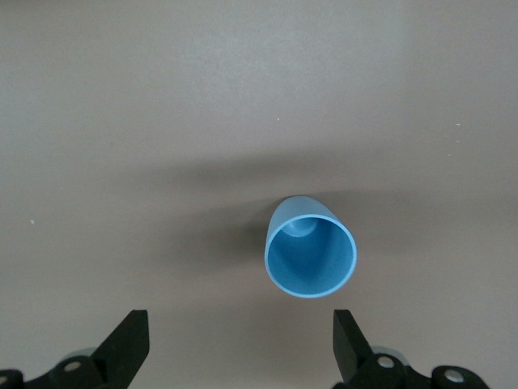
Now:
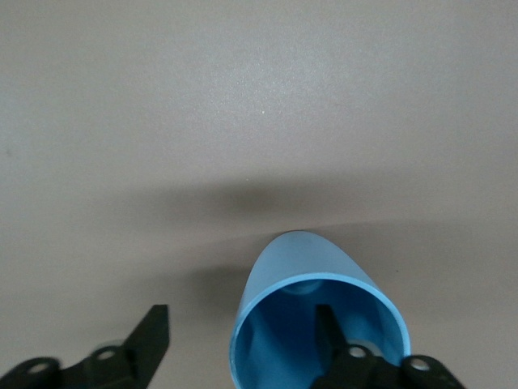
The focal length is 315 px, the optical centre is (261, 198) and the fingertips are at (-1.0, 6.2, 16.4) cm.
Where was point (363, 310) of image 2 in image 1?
[337, 237]
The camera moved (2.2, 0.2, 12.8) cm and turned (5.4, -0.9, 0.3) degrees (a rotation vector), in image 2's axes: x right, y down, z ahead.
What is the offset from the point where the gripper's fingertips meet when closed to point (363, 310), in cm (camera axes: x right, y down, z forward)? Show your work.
In image 1: (337, 237)
Lens distortion: small
Corrected for the turn = (337, 237) rotated by (-5.4, 0.9, -0.3) degrees = (344, 267)
Disparity in y = 267 - 310 = -43 px
Pixels from centre = 267 - 198 = 69 px
Depth = (focal length × move down - pixels from centre × move ahead) / disparity = (315 × 0.2 - 69 × 12.8) / (-43) = (63 - 883.2) / (-43) = -820.2 / (-43) = 19.1 cm
Right of the camera = (x - centre x) × depth / focal length = (363 - 261) × 19.1 / 315 = 6.2 cm
Down from the camera = (y - centre y) × depth / focal length = (310 - 198) × 19.1 / 315 = 6.8 cm
Offset = (right, down, depth) - fingertips = (6.2, 6.8, 19.1) - (-1.0, 6.2, 16.4) = (7.2, 0.6, 2.7) cm
Between the fingers? no
